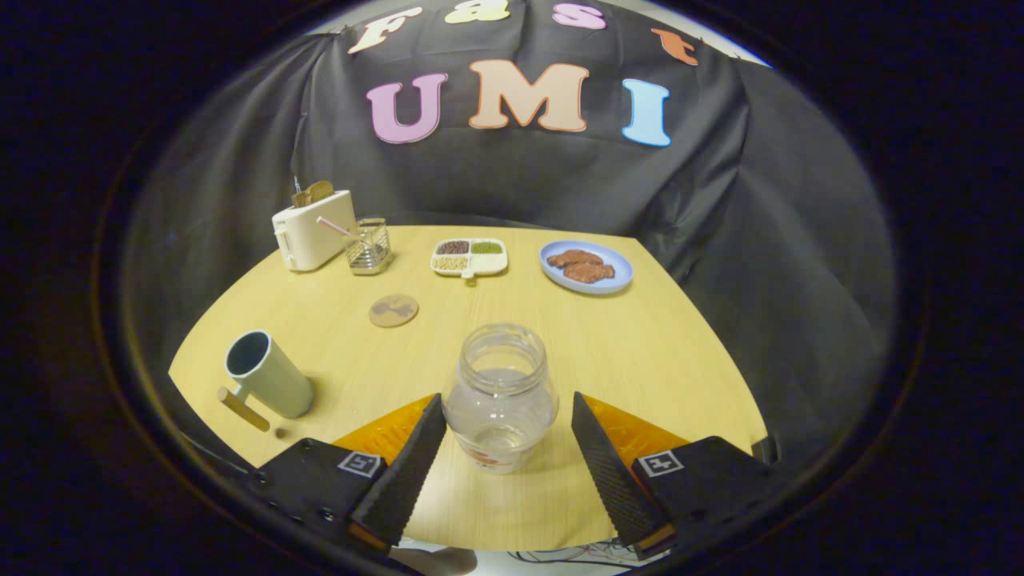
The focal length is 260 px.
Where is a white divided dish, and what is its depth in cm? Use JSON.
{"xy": [485, 265], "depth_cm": 48.1}
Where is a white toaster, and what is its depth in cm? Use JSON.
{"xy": [310, 242], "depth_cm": 43.6}
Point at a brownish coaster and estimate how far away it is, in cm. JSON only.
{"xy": [393, 310], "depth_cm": 37.5}
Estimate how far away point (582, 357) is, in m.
0.321
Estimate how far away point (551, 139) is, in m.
0.623
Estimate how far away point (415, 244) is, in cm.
59.1
